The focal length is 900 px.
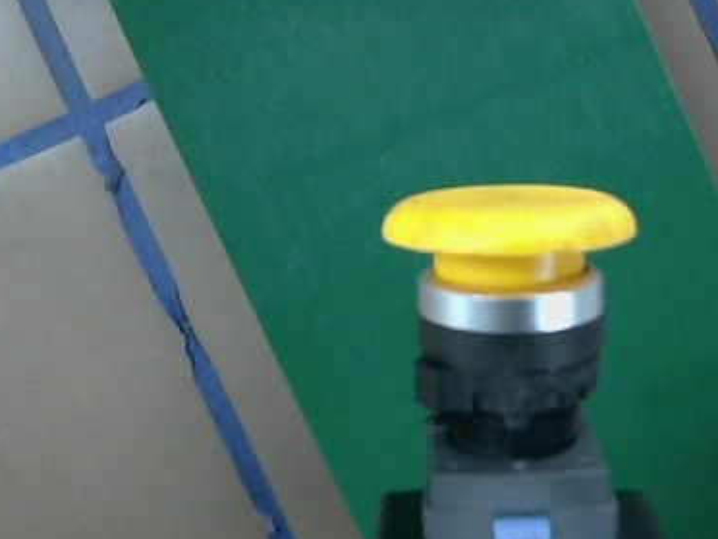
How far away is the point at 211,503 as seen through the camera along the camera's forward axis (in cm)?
37.1

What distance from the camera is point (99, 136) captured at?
1.181 ft

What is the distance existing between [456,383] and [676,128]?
0.17 metres

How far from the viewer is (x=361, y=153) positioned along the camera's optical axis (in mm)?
281

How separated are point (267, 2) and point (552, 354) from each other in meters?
0.19

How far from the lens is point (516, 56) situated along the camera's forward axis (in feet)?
0.89

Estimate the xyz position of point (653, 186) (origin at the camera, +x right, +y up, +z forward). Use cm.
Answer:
(9.2, 2.6, 27.2)

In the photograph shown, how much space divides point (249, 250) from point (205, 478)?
0.412 ft

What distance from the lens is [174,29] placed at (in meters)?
0.28

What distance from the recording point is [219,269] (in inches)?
14.20

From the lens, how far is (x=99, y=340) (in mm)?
369

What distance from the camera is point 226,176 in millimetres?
285

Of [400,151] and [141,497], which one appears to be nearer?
[400,151]

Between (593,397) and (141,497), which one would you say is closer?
(593,397)

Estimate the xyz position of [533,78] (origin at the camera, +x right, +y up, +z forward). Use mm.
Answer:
(54, 59, 273)

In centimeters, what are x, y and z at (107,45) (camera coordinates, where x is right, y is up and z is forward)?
(-9.8, 8.8, 35.6)

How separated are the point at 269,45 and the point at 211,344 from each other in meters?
0.13

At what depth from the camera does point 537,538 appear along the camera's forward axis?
127 mm

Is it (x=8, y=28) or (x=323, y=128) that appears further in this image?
(x=8, y=28)

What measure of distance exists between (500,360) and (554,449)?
1.6 centimetres

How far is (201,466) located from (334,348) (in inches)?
4.44
